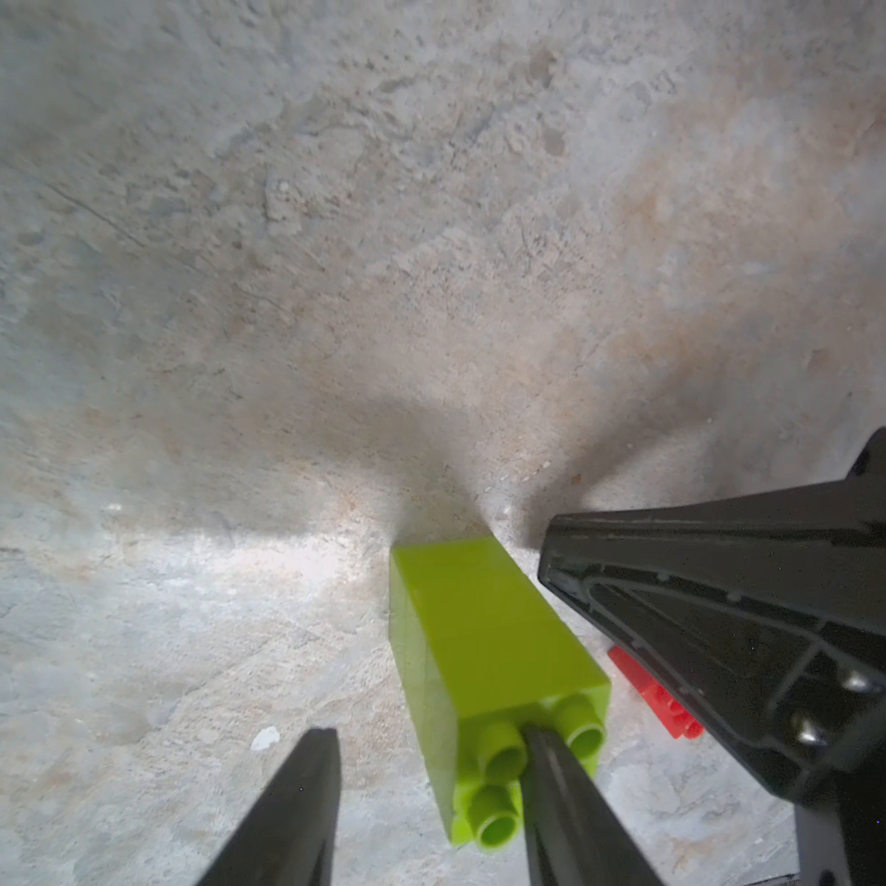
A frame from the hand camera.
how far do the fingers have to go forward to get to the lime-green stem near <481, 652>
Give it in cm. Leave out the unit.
0.8

